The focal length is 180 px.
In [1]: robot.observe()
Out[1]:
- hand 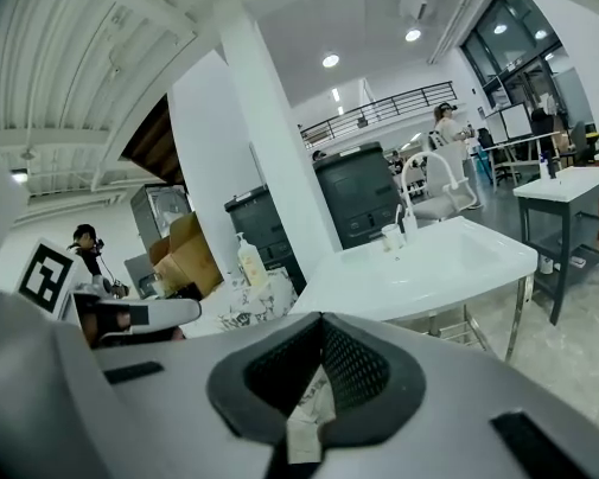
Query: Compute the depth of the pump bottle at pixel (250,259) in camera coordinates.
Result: 957 mm
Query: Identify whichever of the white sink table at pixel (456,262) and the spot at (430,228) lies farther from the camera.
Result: the spot at (430,228)
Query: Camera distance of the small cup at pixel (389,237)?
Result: 686 mm
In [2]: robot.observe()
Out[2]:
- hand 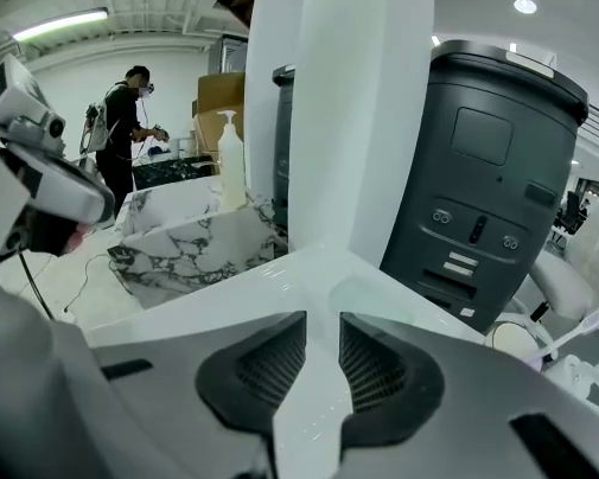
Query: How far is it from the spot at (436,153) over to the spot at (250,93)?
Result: 1055 mm
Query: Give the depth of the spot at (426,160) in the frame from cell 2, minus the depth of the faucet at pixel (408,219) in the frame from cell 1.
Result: -254 mm
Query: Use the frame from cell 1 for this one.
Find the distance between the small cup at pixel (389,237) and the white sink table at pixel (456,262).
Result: 298 mm
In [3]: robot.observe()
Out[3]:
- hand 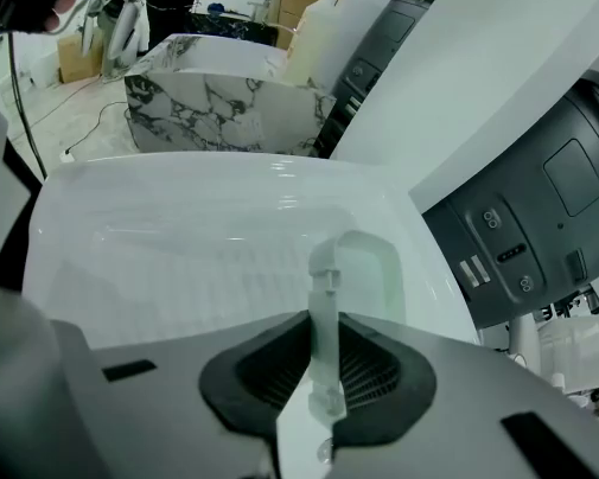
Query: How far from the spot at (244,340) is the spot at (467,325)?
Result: 294 mm
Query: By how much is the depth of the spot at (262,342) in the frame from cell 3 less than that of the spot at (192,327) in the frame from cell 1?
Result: 673 mm
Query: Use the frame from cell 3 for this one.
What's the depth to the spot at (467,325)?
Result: 178 mm
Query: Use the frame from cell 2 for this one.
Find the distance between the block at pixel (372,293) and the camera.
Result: 271 mm
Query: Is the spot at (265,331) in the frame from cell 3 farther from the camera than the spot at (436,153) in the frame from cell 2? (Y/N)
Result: N
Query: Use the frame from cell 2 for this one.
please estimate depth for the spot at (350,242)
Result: 351 mm
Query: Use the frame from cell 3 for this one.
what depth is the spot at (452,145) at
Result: 174 mm
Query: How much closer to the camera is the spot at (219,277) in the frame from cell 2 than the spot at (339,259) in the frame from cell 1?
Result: 274 mm
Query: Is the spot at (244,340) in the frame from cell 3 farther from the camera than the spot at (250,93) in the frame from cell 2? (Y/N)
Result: N
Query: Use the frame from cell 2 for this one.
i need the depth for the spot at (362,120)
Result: 234 mm
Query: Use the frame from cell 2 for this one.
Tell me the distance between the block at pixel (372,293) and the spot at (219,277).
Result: 473 mm
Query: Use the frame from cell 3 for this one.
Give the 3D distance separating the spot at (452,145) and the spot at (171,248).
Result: 352 mm
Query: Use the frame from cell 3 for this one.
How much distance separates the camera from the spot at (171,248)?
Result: 141 mm
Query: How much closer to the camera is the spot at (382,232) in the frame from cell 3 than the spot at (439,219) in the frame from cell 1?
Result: 855 mm
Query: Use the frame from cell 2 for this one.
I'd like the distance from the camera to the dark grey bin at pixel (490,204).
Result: 314 mm
